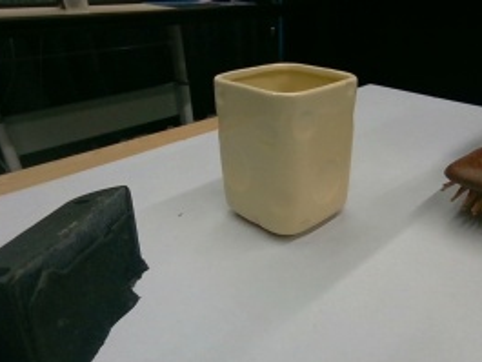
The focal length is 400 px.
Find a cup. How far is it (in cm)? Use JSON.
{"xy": [284, 102], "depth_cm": 24.1}
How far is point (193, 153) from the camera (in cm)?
44.2
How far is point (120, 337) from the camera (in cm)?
21.8
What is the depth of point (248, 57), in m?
2.381
